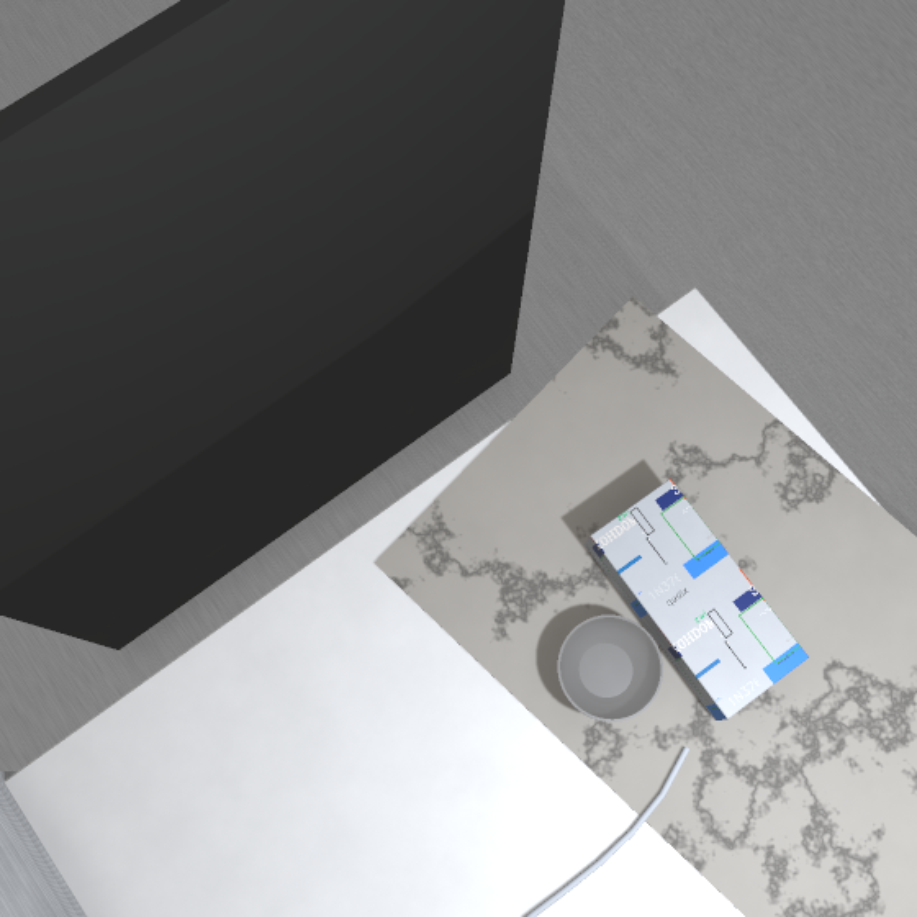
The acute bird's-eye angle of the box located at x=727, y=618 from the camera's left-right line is 55 deg.
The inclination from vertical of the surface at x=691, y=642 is 90 deg.
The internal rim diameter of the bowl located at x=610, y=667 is 9.3 centimeters.
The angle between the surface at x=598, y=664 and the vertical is 90 deg.
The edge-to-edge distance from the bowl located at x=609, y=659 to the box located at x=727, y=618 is 0.7 centimeters.
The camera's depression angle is 76 deg.
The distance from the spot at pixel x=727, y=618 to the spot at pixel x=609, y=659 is 11.8 centimeters.
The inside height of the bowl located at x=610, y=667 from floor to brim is 3.2 centimeters.
